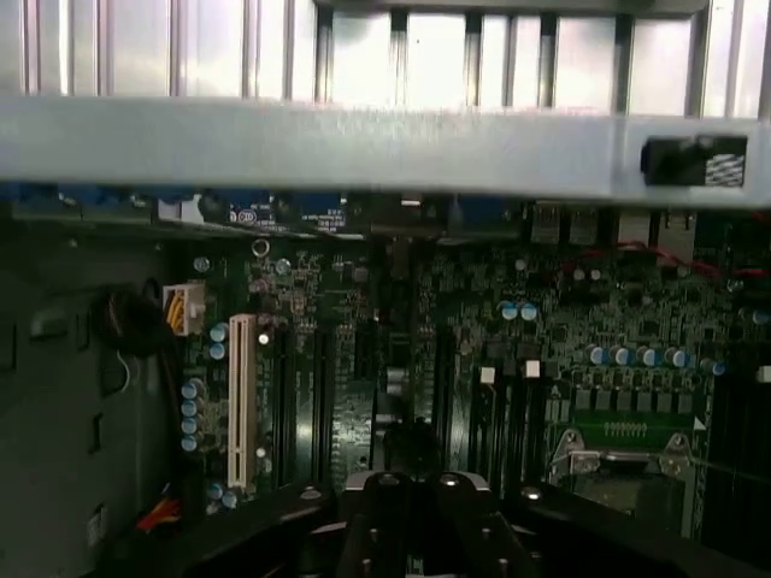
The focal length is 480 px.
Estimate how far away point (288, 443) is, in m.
0.244
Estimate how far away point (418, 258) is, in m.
0.239
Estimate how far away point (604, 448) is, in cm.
24.2
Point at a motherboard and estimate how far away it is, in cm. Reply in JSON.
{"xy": [563, 342], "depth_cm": 24.0}
